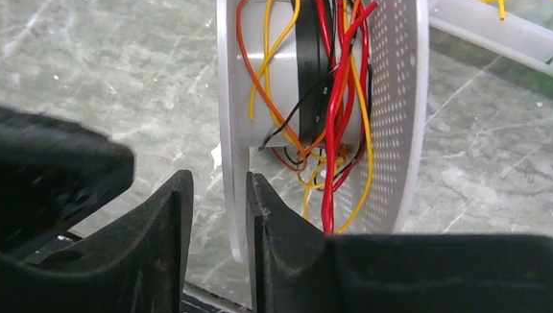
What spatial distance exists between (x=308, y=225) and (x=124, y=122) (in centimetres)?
27.1

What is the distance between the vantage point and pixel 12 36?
1.034 feet

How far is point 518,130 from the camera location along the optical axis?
343 mm

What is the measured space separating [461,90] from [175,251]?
0.951 feet

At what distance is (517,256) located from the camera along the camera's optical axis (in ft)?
0.121

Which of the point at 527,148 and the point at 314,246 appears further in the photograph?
the point at 527,148

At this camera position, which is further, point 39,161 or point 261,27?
point 261,27

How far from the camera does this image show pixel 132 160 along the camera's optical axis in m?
0.083

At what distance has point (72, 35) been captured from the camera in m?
0.317

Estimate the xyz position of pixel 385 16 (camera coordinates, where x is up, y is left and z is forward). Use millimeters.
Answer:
(54, -41, 161)

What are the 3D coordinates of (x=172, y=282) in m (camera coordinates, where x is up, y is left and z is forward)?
(-0.033, 0.028, 0.110)

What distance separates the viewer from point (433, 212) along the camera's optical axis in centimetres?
35.3

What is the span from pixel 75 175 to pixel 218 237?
0.948ft

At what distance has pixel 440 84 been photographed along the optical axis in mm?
334

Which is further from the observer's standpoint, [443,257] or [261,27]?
[261,27]

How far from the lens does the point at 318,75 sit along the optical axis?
0.622ft

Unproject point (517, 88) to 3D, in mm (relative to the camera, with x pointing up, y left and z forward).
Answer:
(53, -185, 337)

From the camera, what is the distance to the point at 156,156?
1.107 feet

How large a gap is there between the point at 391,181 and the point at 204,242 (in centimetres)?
22.6

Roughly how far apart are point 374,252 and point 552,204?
38.3 centimetres

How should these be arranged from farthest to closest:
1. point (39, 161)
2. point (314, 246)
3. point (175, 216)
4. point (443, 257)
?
point (175, 216)
point (314, 246)
point (39, 161)
point (443, 257)

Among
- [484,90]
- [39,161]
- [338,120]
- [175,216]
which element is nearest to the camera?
[39,161]

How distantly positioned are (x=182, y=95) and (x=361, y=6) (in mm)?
185
